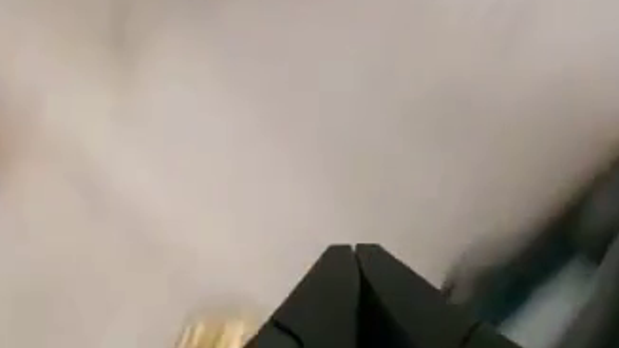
Input: Camera-to-point at (595, 282) range, in centimeters? A rough figure will do.
Output: 27 cm
Input: Is the point at (540, 232) further back in the scene than the point at (259, 278)?
Output: no
Input: Identify the one closer to the camera: the point at (92, 290) or the point at (213, 23).
Output: the point at (213, 23)
Input: Range to the point at (57, 97), in centimeters? A rough figure will do.
Output: 35 cm
Input: How far is it from the point at (213, 23) over to the point at (595, 282), in centimeters? A rough figure will do.
Output: 22 cm
Input: Range to the point at (602, 257), in centimeters? A rough figure will do.
Output: 27 cm
Input: How far off is the point at (259, 278) from the point at (602, 257), in centimeters? A rough figure will do.
Output: 17 cm
Input: Work out how far the point at (540, 232) is from the point at (57, 97). Answer in centimeters. A rough figure will do.
Output: 27 cm
